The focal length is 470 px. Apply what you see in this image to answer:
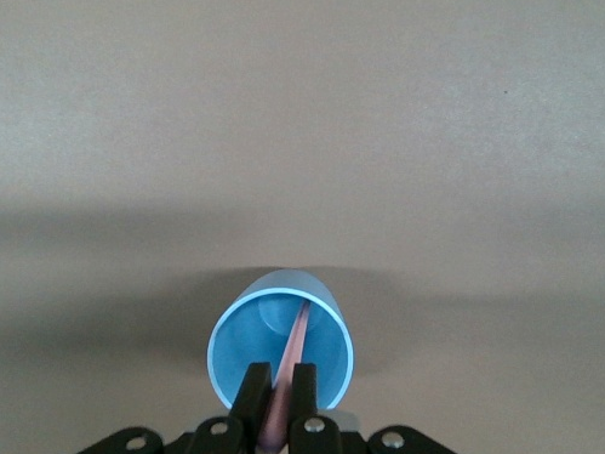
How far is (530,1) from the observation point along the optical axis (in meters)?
0.316

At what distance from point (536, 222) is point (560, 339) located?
91 mm

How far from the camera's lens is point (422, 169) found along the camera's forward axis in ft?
1.098

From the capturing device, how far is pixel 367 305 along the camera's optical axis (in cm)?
35.0

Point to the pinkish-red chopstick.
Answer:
(289, 373)

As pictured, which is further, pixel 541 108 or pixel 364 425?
pixel 364 425

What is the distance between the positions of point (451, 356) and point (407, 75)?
20.9 centimetres

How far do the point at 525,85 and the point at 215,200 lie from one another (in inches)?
9.30

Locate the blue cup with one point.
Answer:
(280, 341)

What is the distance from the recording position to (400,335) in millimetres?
353

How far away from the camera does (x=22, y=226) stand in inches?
13.88

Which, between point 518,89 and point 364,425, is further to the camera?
point 364,425

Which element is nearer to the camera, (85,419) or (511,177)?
(511,177)

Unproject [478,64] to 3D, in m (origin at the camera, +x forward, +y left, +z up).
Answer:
(0.323, -0.124, 0.114)

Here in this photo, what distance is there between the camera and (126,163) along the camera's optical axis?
0.342 meters

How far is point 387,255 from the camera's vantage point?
34.5 cm

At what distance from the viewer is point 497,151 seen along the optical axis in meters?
0.331

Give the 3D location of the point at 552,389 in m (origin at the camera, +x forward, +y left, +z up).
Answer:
(0.355, -0.191, -0.123)

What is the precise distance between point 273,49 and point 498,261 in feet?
0.734
